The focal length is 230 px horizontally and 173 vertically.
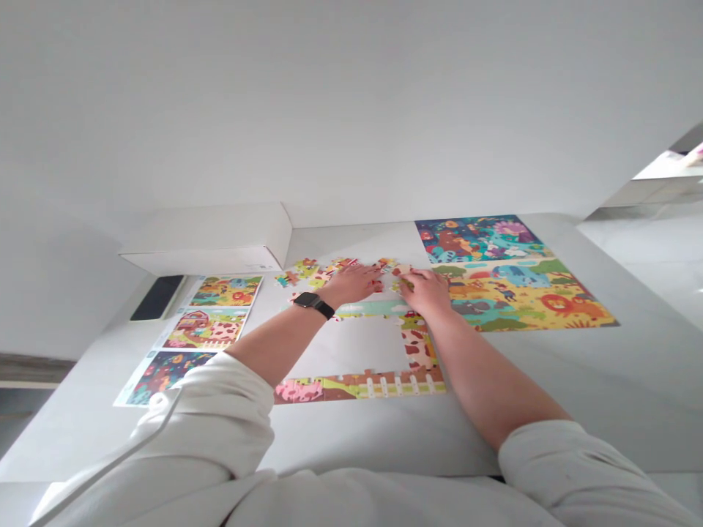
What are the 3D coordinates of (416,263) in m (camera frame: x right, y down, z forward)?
(0.174, -0.001, 0.610)

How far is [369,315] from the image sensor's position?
0.502m

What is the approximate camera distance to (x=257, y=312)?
1.754 feet

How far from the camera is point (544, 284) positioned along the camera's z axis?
0.537 meters

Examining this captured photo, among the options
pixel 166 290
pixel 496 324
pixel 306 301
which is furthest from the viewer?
pixel 166 290

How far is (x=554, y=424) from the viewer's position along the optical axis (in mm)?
279

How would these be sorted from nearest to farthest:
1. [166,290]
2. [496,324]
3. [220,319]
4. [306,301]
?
1. [306,301]
2. [496,324]
3. [220,319]
4. [166,290]

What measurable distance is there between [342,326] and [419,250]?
34.4 cm

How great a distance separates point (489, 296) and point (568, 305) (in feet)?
0.540

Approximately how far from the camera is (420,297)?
46.5cm

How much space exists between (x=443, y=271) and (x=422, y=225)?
0.234 metres

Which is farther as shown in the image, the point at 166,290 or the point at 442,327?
the point at 166,290

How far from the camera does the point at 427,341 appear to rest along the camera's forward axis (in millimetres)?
449

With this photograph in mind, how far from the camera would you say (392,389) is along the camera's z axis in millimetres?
390

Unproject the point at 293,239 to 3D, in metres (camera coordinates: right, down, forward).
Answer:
(-0.180, -0.098, 0.719)

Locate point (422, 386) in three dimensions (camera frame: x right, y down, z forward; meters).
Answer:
(0.124, 0.287, 0.391)

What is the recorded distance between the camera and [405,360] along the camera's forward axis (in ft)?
1.393

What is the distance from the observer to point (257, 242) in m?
0.666

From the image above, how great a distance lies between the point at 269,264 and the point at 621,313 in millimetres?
808

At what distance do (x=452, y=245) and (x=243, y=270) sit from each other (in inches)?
22.83

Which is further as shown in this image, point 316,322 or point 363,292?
point 363,292

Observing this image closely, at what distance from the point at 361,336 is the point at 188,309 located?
1.407 ft
